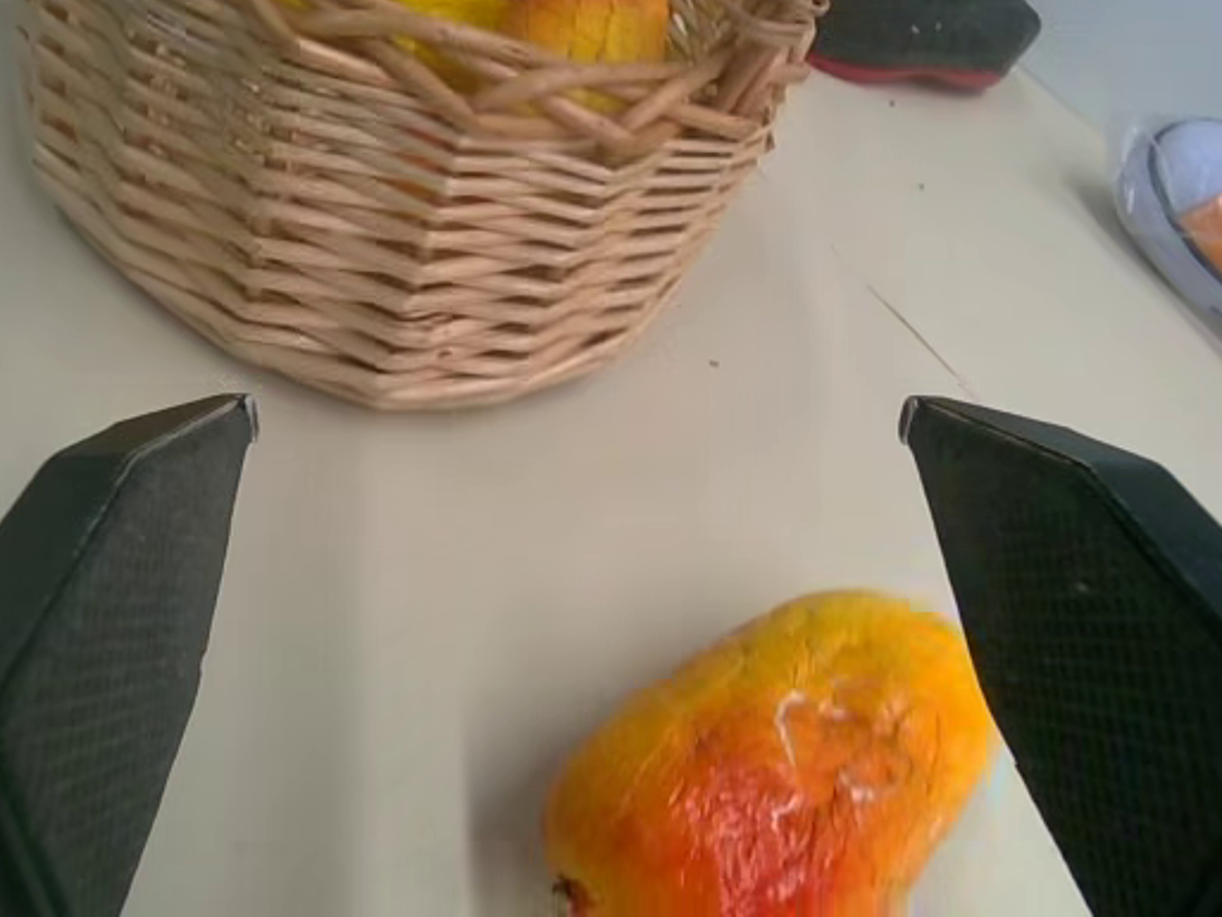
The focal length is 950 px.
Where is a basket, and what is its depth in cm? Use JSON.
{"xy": [394, 239], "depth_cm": 19.4}
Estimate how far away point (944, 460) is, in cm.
9.5
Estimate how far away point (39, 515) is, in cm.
6.7
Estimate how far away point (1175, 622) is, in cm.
6.3
